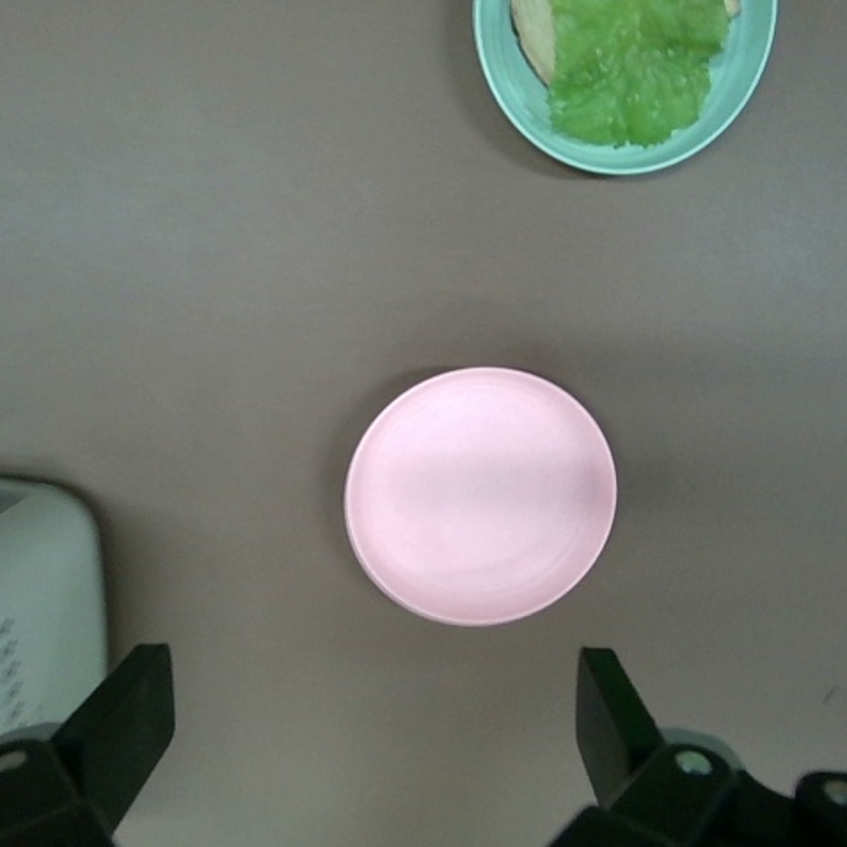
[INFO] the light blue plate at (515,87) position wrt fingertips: right: 7.5 cm, up: 26.2 cm and forward: 31.5 cm
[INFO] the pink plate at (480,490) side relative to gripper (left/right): right
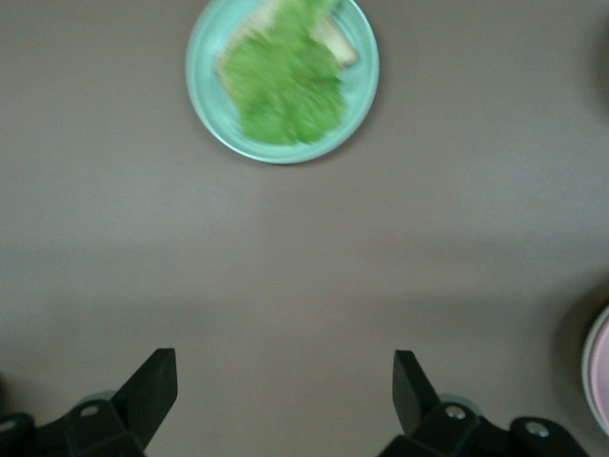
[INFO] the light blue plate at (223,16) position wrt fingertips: left: 8.0 cm, up: 27.1 cm and forward: 24.8 cm
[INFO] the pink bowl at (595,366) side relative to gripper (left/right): right
